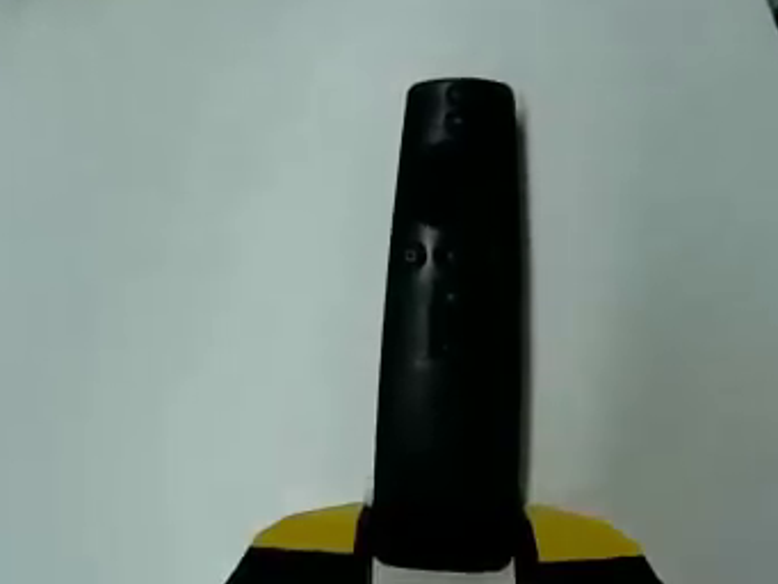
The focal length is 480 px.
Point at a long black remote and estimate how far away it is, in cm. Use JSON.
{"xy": [450, 404], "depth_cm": 11.5}
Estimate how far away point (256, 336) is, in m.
0.149
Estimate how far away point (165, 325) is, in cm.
15.1
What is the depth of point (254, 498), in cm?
13.1
